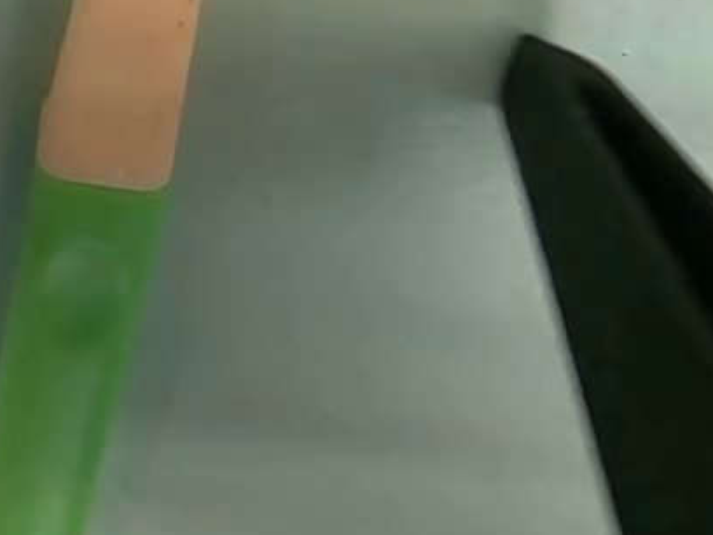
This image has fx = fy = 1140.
Query: From where the camera stands, is point [537, 310] or point [63, 196] closer?
Result: Point [63, 196].
Query: Give me the depth of the fork at [114, 74].
Result: Approx. 114 mm.
Query: Find the distance between point [703, 28] and the camera.
Result: Approx. 144 mm.
Query: Which is farther away in this picture, point [152, 240] or point [117, 436]?
Result: Point [117, 436].
Query: Under 57 mm from the camera, point [116, 170]? (Y/N)
Result: N.
Query: How far does point [184, 263] lie from the point of view of this shot?
Result: Approx. 144 mm.
Query: In the actual world, the fork at [114, 74] is how far from point [537, 310]?
Result: Approx. 69 mm.
